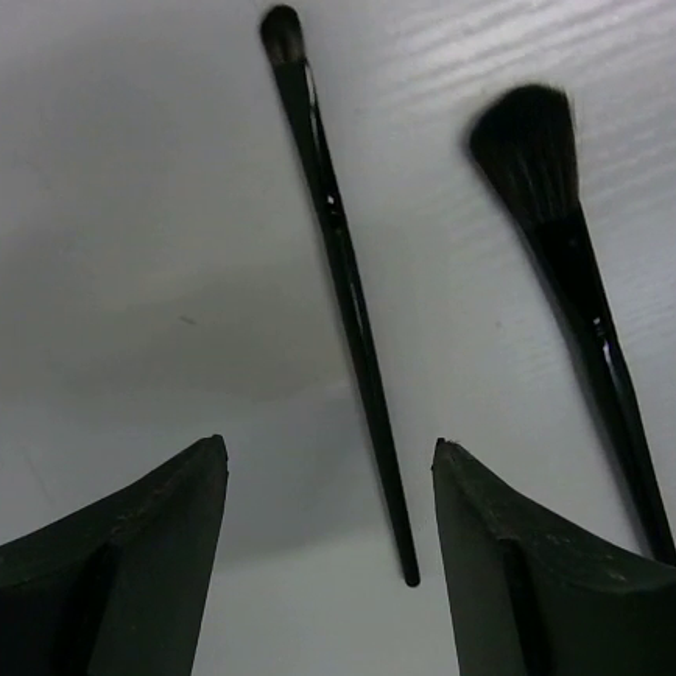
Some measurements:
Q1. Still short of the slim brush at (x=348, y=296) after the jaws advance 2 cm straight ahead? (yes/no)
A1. yes

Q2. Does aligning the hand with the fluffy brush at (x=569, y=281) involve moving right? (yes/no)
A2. yes

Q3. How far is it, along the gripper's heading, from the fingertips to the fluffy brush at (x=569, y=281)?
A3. 4.3 cm

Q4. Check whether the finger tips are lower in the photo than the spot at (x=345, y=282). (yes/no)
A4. yes

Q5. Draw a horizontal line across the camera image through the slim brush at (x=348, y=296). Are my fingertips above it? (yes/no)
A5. no

